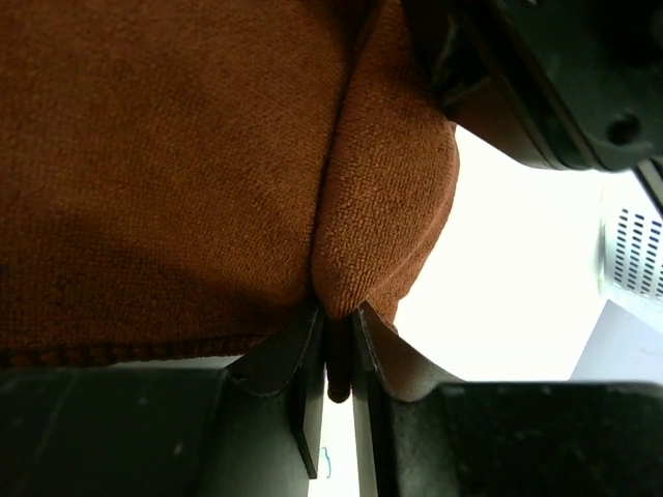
[request] Verify: point 323,441 has smaller depth from the camera than point 199,171.
[reply] No.
[request] Point 272,177: more than 6 cm from the lens or not?
[reply] Yes.
[request] Let me know the depth of point 284,360. Answer in a sentence.
[reply] Point 284,360 lies at roughly 8.7 cm from the camera.
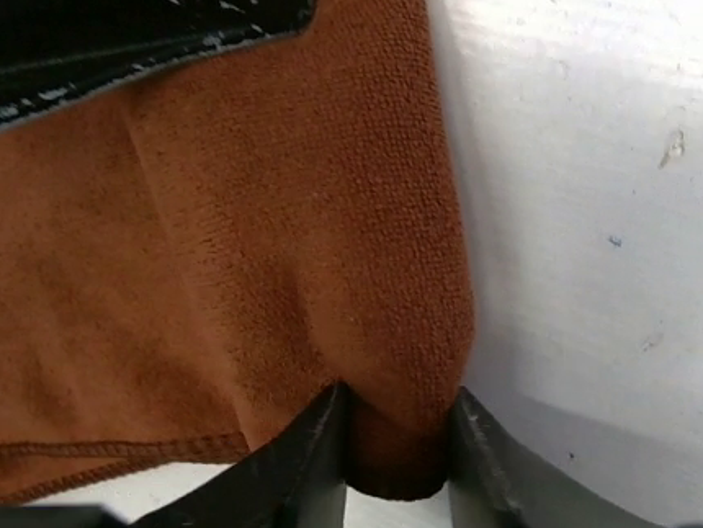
[request] Verify: point 476,337 has smaller depth from the camera than point 77,299.
[reply] Yes.
[request] Point 232,304: more than 10 cm from the lens or not?
[reply] Yes.
[request] Let me know the depth of point 545,7. Answer in a sentence.
[reply] Point 545,7 lies at roughly 12.9 cm from the camera.
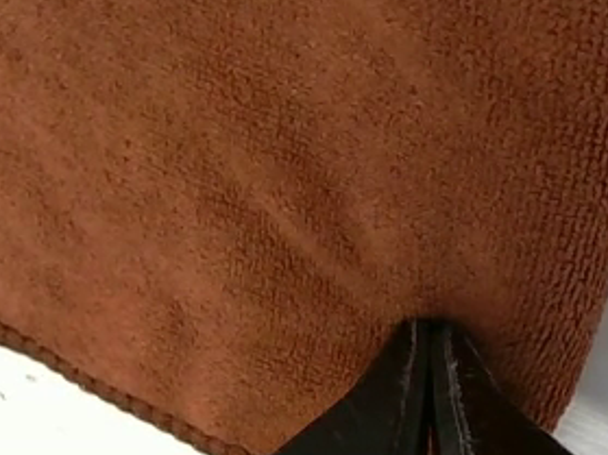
[request] Verify: point 423,90 has smaller depth from the camera than point 129,347.
[reply] Yes.
[request] Point 436,223: more than 20 cm from the lens or not?
[reply] No.
[request] Let me know the depth of point 242,390. Answer in a sentence.
[reply] Point 242,390 lies at roughly 16.5 cm from the camera.
